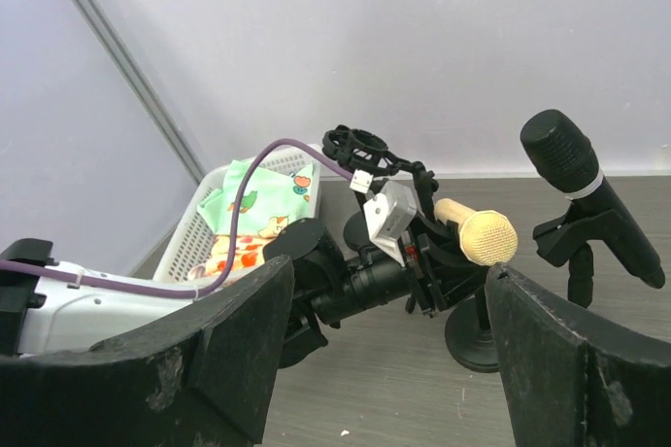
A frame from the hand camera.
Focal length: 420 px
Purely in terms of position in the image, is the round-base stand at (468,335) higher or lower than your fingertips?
The round-base stand at (468,335) is lower in the image.
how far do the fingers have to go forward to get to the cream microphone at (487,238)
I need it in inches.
5 inches in the pointing direction.
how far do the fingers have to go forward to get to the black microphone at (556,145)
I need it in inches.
6 inches in the pointing direction.
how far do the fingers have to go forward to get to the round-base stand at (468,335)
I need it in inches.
6 inches in the pointing direction.
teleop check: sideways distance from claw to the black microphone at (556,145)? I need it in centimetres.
From here, 12 centimetres right.
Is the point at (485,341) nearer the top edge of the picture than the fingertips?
No.
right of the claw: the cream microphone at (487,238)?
Yes
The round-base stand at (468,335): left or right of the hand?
Easy: right.
